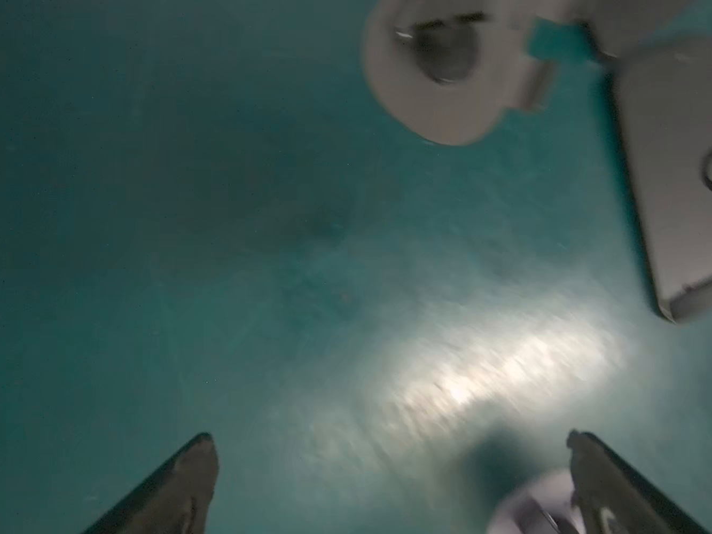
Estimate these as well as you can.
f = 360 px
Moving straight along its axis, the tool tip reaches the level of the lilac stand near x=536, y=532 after 57 mm.
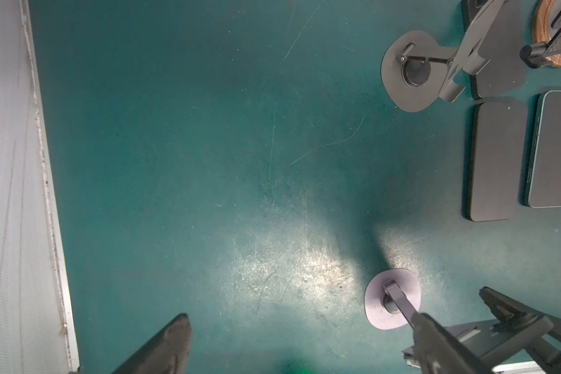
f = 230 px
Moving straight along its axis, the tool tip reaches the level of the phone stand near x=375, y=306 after 159 mm.
